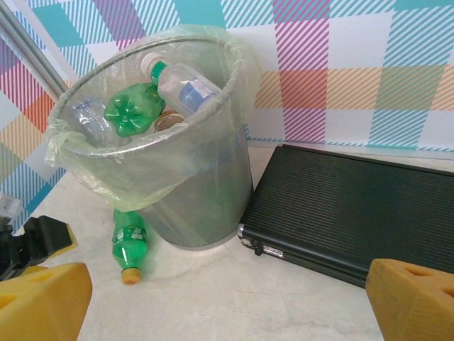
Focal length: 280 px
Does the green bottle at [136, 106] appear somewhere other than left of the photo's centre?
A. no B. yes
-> A. no
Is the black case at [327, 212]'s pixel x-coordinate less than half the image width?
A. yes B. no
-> B. no
